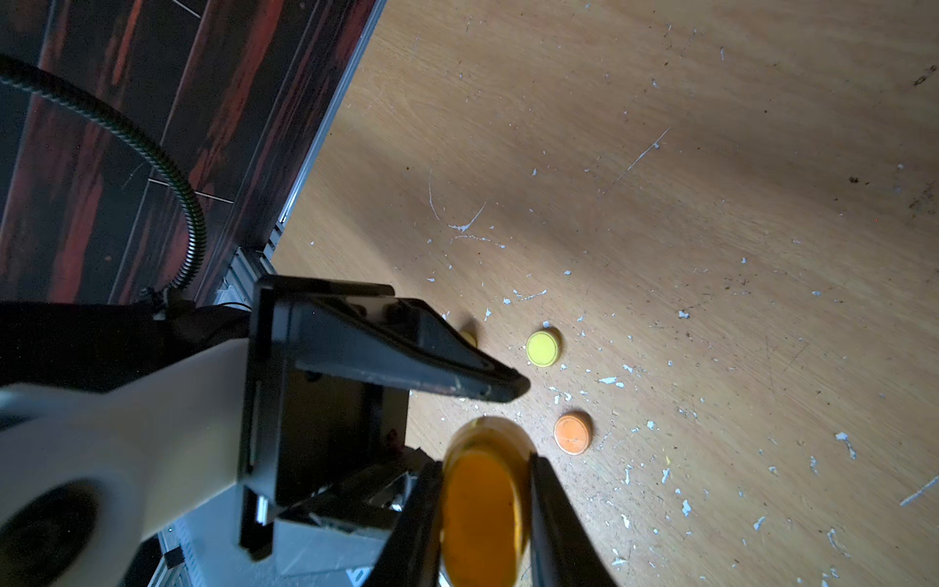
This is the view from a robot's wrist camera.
Between the open paint jar seen at [482, 508] and the yellow lid seen at [544, 348], the nearer to the camera turns out to be the open paint jar.
The direct distance between the open paint jar seen at [482, 508] and the yellow lid seen at [544, 348] works out to 24.5 centimetres.
The real-world width of the orange lid seen at [572, 434] is close to 3.2 centimetres.
In camera coordinates, the orange lid seen at [572, 434] has a depth of 29.9 centimetres.
